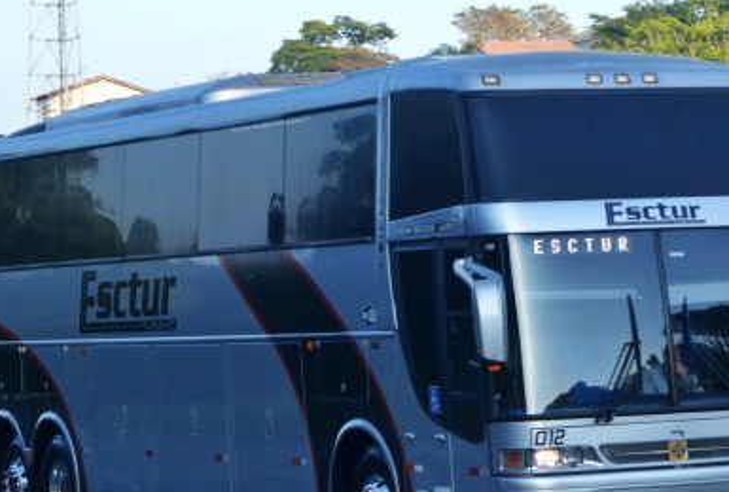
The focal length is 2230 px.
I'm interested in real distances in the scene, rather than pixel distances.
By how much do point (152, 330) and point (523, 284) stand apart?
5.76 metres

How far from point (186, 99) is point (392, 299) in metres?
4.38

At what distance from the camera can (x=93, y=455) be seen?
21.0 m

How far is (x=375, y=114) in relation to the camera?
1620cm

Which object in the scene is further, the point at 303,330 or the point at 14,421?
the point at 14,421

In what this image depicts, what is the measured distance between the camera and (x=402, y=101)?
1584cm

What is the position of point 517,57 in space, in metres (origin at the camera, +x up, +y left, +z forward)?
(1.31, -1.07, 15.56)

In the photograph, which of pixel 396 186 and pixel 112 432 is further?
pixel 112 432

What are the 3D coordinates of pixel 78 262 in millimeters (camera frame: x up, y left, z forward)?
(-151, 2676, 20958)

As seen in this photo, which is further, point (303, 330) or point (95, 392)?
point (95, 392)

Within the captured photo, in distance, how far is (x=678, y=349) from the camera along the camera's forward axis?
1492cm

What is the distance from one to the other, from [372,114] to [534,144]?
156 cm

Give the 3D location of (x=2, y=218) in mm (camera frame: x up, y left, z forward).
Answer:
(275, 3628, 22485)

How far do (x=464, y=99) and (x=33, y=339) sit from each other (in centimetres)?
794

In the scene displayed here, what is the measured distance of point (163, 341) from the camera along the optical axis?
19523 mm

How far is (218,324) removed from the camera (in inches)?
732

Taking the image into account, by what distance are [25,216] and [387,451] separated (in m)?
7.16

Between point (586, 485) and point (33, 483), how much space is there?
8.94 m

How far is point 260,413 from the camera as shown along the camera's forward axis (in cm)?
1806

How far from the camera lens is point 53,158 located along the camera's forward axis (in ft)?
71.2

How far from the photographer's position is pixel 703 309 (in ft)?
49.3
